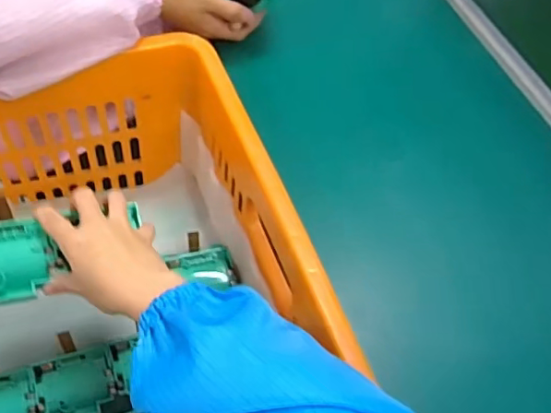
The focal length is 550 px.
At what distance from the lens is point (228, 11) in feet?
1.875

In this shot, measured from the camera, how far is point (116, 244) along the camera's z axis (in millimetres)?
386

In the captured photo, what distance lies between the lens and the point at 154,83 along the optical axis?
562 mm

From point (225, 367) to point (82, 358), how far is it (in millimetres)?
295

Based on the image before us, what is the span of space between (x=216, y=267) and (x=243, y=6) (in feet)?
0.870

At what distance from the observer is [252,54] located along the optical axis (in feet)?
2.114

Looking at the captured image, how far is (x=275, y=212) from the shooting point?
441mm

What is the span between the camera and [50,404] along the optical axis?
0.474 meters

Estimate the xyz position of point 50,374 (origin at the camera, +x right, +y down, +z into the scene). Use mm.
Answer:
(-217, 162, 493)

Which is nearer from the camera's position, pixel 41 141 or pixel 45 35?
pixel 45 35

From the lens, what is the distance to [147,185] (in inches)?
26.52

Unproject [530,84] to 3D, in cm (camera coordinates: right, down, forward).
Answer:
(27.4, -12.8, 65.0)

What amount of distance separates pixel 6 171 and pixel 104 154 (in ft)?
0.347

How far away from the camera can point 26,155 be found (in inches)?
22.55

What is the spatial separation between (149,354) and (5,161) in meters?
0.345

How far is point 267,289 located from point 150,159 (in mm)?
245

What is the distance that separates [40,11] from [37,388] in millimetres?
331

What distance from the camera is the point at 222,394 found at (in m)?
0.281

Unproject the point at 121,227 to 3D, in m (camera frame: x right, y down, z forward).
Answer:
(-0.118, 0.017, 0.408)
